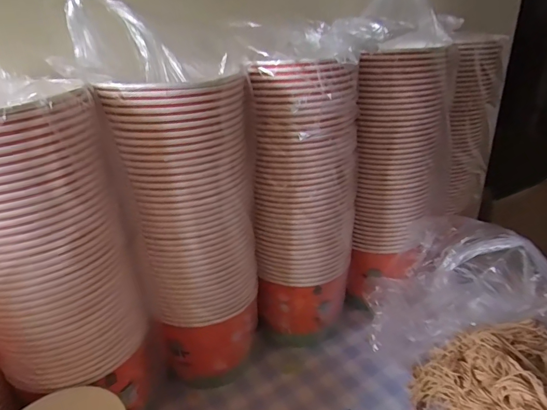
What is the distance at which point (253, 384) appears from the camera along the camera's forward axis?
58.1 centimetres

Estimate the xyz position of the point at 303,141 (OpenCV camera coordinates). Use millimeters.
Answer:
(36, -76, 476)

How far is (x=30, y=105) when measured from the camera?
0.324 m

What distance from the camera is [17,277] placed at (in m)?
0.359

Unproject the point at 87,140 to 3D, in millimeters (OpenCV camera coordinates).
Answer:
(-171, -60, 370)

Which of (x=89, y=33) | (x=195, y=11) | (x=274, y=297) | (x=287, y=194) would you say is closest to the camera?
(x=89, y=33)

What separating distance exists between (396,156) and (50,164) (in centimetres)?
43.5

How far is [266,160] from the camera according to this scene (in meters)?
0.492

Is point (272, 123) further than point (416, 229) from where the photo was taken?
No

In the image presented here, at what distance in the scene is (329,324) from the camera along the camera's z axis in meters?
0.649

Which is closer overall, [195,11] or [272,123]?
[272,123]

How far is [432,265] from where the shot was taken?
2.047 ft

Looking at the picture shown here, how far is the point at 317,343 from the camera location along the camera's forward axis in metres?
0.639

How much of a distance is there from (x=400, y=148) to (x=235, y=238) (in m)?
0.267

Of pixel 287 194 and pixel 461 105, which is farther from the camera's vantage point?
pixel 461 105

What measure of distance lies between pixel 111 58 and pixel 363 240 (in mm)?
440

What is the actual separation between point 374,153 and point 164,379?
444 mm

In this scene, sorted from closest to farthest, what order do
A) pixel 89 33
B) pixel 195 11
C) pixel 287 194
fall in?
1. pixel 89 33
2. pixel 287 194
3. pixel 195 11

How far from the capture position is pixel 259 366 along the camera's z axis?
0.608m

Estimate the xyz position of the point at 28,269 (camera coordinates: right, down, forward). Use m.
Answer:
(-0.221, 0.058, 0.360)

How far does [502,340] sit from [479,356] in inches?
1.90

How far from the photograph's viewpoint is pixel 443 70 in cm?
53.7

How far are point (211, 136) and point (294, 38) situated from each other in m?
0.190
